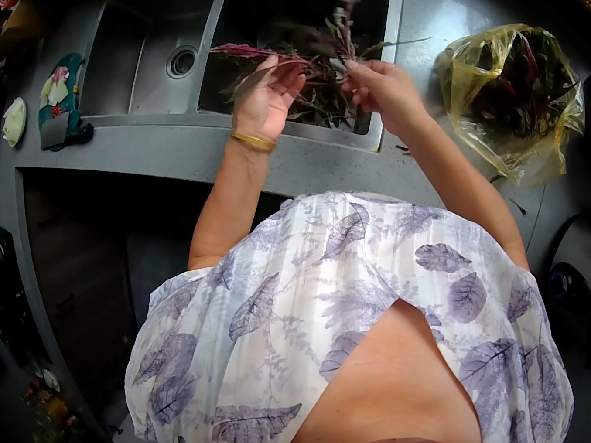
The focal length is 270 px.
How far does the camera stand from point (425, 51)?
0.37 meters

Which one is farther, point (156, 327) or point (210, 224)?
point (210, 224)

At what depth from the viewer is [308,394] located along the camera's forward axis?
123 millimetres

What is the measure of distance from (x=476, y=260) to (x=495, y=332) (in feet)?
0.26

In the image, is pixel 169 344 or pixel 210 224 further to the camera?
pixel 210 224

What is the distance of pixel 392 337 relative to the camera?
0.15m

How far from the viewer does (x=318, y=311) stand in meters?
0.17

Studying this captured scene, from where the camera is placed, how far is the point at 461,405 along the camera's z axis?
0.11 metres

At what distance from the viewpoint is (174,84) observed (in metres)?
0.65

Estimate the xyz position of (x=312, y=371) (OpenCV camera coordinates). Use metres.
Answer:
(0.010, 0.083, 0.135)

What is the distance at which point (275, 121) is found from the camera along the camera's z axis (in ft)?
1.03

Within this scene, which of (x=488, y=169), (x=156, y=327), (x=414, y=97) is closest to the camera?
(x=156, y=327)

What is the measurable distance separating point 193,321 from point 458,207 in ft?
1.03

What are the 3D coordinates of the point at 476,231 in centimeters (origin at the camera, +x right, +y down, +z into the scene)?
(18.0, 0.5, 22.6)

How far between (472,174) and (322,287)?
231 mm

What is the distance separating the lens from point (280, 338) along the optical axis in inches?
6.27

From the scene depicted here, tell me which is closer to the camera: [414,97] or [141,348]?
[141,348]

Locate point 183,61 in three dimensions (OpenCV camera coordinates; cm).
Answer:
(-34.7, -50.5, 67.9)

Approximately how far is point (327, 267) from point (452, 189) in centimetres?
19.9

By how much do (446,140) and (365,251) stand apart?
0.582 ft

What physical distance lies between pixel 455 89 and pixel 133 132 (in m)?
0.61

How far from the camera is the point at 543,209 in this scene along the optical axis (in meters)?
0.39

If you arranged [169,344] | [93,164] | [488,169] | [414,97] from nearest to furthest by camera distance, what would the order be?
1. [169,344]
2. [414,97]
3. [488,169]
4. [93,164]
